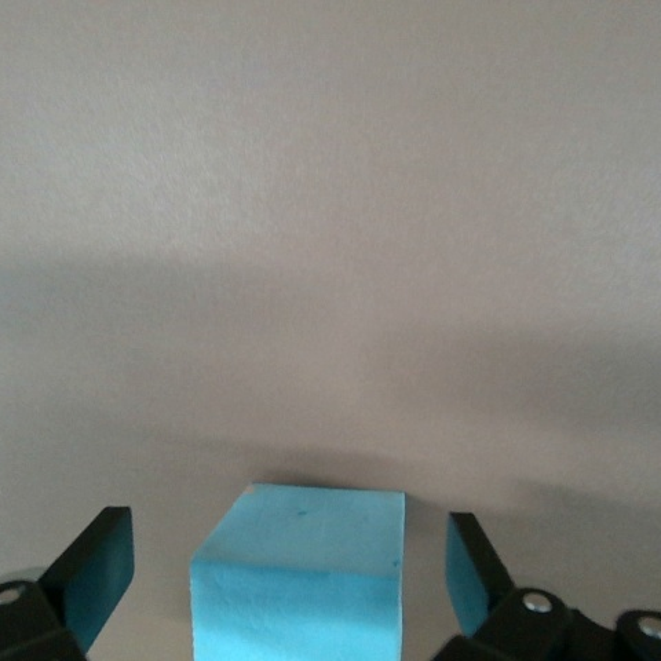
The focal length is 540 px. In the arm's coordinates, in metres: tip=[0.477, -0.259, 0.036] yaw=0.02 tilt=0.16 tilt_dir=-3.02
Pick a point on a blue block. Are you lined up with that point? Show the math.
Blue block: pixel (296, 577)
Spot straight below the gripper: (290, 538)
Offset right in the image ~ 0.005 m
Offset up in the image ~ -0.004 m
Image right, in the arm's axes = (cos(yaw), sin(yaw)) = (cos(0.02), sin(0.02)) = (1.000, 0.020)
Image up, in the arm's axes = (-sin(yaw), cos(yaw)) = (-0.020, 1.000)
Move = offset right * image right + offset up * image up = 0.005 * (1.000, 0.020) + (-0.004) * (-0.020, 1.000) = (0.005, -0.004) m
Goal = tip + move = (0.477, -0.259) + (0.005, -0.004) = (0.482, -0.263) m
Distance to move = sqrt(0.005**2 + (-0.004)**2) = 0.006 m
Lined up (within 0.02 m)? 0.006 < 0.02, so yes
